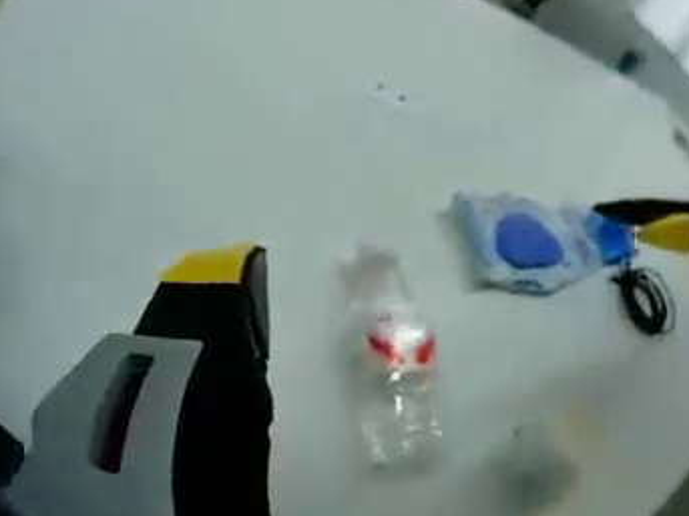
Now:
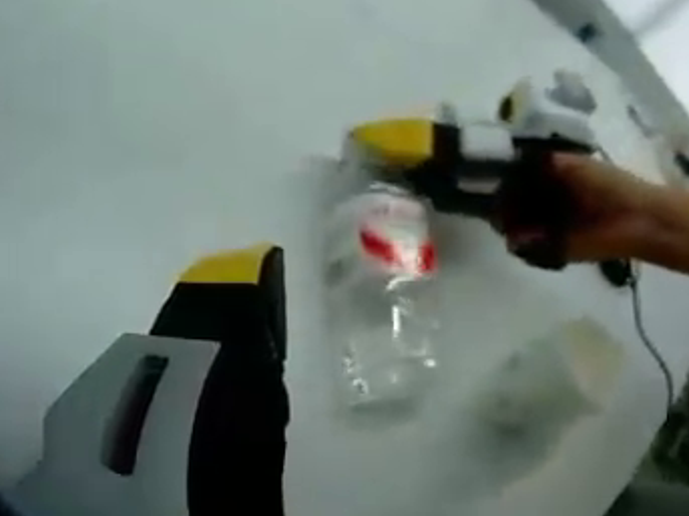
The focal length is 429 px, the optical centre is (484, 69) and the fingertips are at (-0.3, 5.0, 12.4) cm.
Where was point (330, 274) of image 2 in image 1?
[353, 364]
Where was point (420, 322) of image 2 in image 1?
[431, 396]
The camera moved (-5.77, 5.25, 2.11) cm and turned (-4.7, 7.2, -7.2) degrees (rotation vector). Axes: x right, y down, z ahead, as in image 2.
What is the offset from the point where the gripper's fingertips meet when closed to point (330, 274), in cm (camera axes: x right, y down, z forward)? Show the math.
Same point in image 1: (353, 364)
Lens distortion: too large to triangulate
Estimated depth ≈ 21.4 cm
Right of the camera ≈ -8.9 cm
Down from the camera ≈ 11.7 cm
Offset = (right, down, depth) - fingertips = (-8.9, 11.7, 21.4) - (-0.3, 5.0, 12.4) = (-8.6, 6.7, 9.0) cm
Between the fingers? no
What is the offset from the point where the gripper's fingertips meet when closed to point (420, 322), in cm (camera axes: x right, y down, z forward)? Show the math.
Same point in image 1: (431, 396)
Lens distortion: too large to triangulate
Estimated depth ≈ 23.3 cm
Right of the camera ≈ -4.0 cm
Down from the camera ≈ 15.8 cm
Offset = (right, down, depth) - fingertips = (-4.0, 15.8, 23.3) - (-0.3, 5.0, 12.4) = (-3.7, 10.8, 10.9) cm
Between the fingers? no
